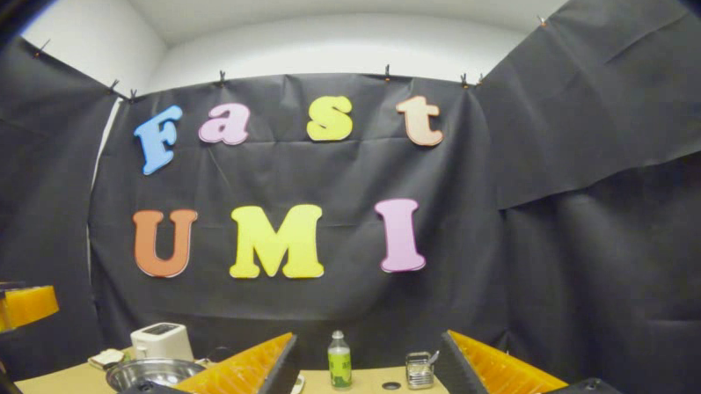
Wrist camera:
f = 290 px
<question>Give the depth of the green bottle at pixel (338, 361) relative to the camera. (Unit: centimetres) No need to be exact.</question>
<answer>It's 63 centimetres away.</answer>
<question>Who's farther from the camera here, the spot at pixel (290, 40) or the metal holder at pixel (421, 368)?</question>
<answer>The spot at pixel (290, 40), by depth.</answer>
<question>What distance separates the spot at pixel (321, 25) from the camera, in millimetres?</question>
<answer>1785 millimetres.</answer>
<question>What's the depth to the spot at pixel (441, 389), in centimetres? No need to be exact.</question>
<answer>Looks like 57 centimetres.</answer>
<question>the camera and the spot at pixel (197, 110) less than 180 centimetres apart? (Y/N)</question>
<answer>Y</answer>
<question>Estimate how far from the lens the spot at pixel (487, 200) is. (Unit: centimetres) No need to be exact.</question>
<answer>Looks like 104 centimetres.</answer>
